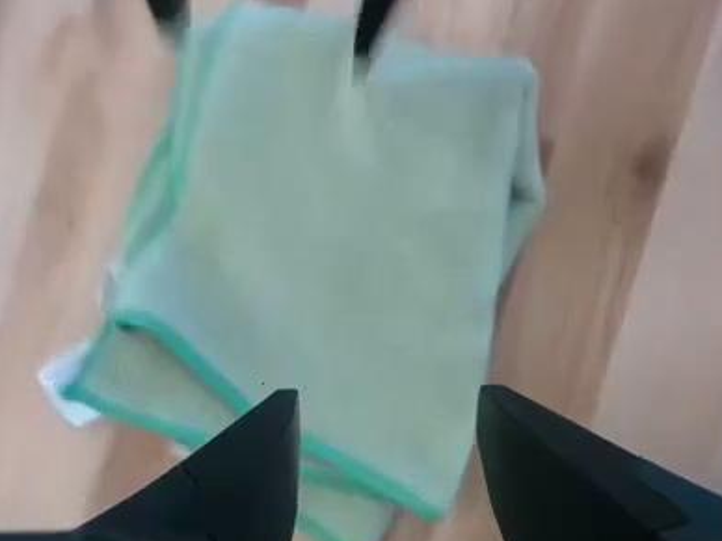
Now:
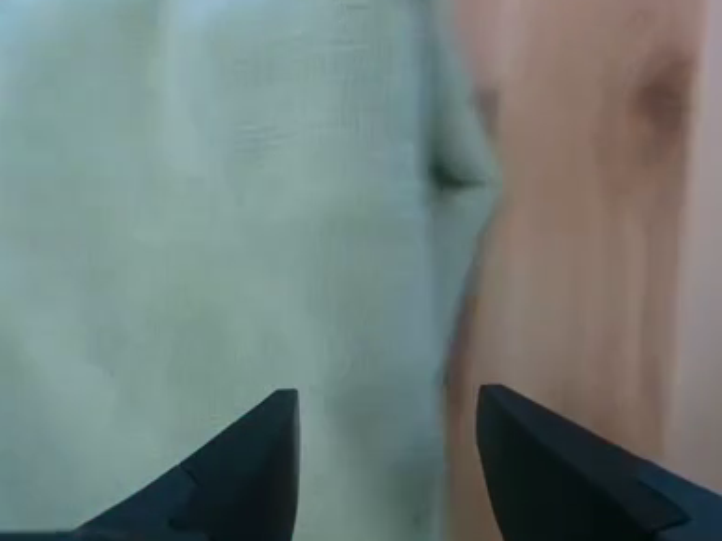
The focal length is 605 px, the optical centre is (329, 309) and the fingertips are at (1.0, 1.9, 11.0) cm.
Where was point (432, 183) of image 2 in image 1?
[504, 197]
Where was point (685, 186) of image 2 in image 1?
[652, 222]
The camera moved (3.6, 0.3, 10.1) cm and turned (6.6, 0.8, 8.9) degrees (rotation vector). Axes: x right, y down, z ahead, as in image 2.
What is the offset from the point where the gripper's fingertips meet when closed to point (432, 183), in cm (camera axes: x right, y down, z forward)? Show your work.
Same point in image 1: (504, 197)
Lens distortion: small
Without the rotation = (504, 197) rotated by (-6.6, -0.8, -8.9) degrees = (478, 243)
Shift in y = 243 − 183 = 60 px
Pixels from centre = 243 − 309 = -66 px
Depth = (focal length × move down − pixels from centre × move ahead) / shift = (605 × 0.3 − (-66) × 10.1) / 60 = (181.5 − (-666.6)) / 60 = 848.1 / 60 = 14.1 cm
Right of the camera = (x − centre x) × depth / focal length = (432 − 329) × 14.1 / 605 = 2.4 cm
Down from the camera = (y − centre y) × depth / focal length = (183 − 309) × 14.1 / 605 = -2.9 cm
Offset = (right, down, depth) − fingertips = (2.4, -2.9, 14.1) − (1.0, 1.9, 11.0) = (1.4, -4.8, 3.1) cm
Is that point where the fingertips would close? no
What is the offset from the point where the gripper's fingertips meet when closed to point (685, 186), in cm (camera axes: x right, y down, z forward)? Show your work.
Same point in image 1: (652, 222)
Lens distortion: small
Without the rotation = (652, 222) rotated by (-6.6, -0.8, -8.9) degrees = (625, 245)
Shift in x = 625 − 685 = -60 px
Pixels from centre = 625 − 329 = 296 px
Depth = (focal length × move right − pixels from centre × move ahead) / shift = (605 × 3.6 − 296 × 10.1) / (-60) = (2178 − 2989.6) / (-60) = -811.6 / (-60) = 13.5 cm
Right of the camera = (x − centre x) × depth / focal length = (685 − 329) × 13.5 / 605 = 7.9 cm
Down from the camera = (y − centre y) × depth / focal length = (186 − 309) × 13.5 / 605 = -2.7 cm
Offset = (right, down, depth) − fingertips = (7.9, -2.7, 13.5) − (1.0, 1.9, 11.0) = (6.9, -4.6, 2.5) cm
Is that point where the fingertips would close? no
